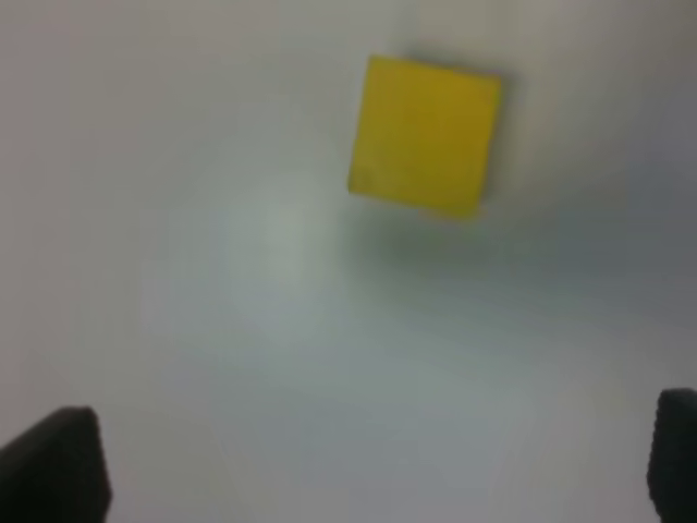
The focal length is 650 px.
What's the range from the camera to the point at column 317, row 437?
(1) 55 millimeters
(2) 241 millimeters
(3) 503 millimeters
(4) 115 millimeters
(2)
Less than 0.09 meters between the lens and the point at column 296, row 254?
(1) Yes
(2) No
(2)
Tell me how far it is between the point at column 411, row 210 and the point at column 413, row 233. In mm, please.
8 millimeters
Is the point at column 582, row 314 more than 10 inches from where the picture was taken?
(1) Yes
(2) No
(2)
